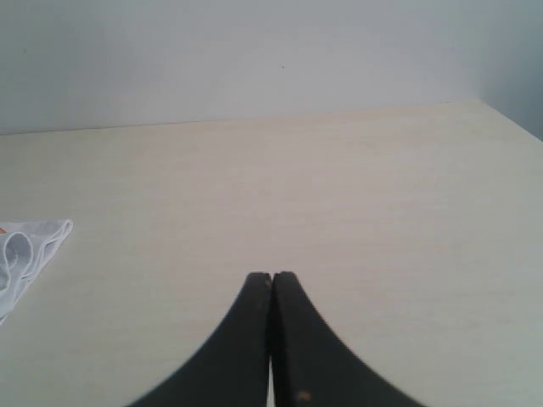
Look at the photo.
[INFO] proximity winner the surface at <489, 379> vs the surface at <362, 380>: the surface at <362, 380>
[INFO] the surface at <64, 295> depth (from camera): 14.3 in
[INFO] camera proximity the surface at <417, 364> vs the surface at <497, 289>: the surface at <417, 364>
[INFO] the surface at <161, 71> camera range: 24.1 in
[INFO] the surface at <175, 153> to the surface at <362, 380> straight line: 21.0 in
